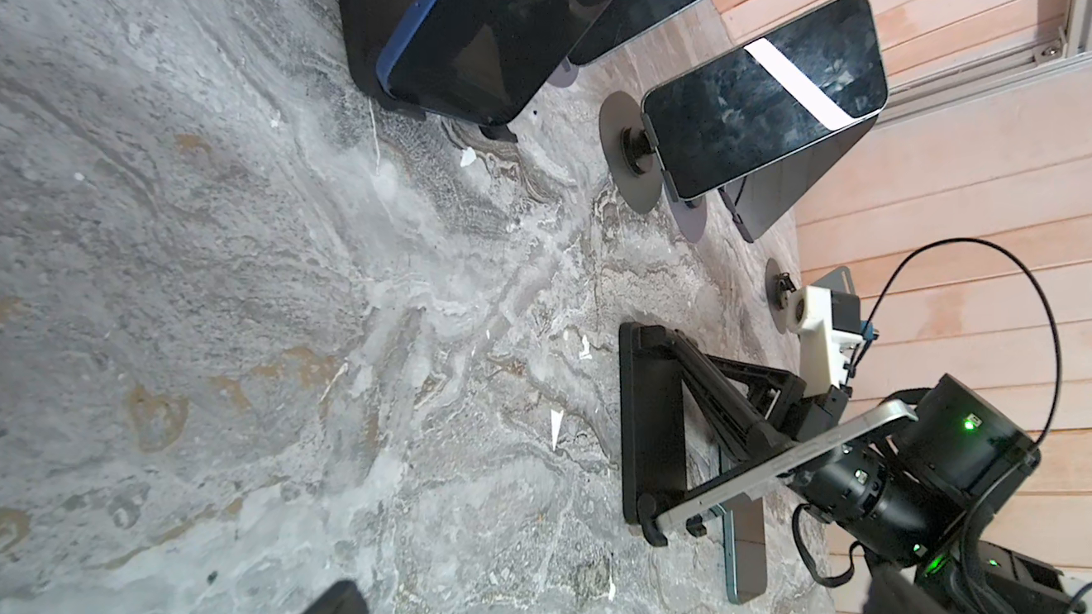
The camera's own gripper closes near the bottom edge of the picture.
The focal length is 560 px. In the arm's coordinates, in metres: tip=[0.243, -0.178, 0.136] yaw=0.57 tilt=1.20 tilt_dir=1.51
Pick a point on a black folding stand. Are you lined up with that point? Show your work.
Black folding stand: at (648, 438)
Spot straight below the gripper: (238, 579)
Offset right in the picture: about 0.219 m
Offset up in the picture: about 0.060 m
Picture right, in the arm's axes = (cos(yaw), sin(yaw)) = (cos(0.57), sin(0.57)) = (0.842, 0.540)
Picture up, in the arm's axes = (-sin(yaw), cos(yaw)) = (-0.540, 0.842)
Move = offset right * picture right + offset up * picture up = 0.219 * (0.842, 0.540) + 0.060 * (-0.540, 0.842) = (0.152, 0.169) m
New position = tip + move = (0.243, -0.178) + (0.152, 0.169) = (0.395, -0.009) m
Length of the move = sqrt(0.152^2 + 0.169^2) = 0.227 m
Lined up (within 0.02 m)? 0.227 >= 0.02, so no
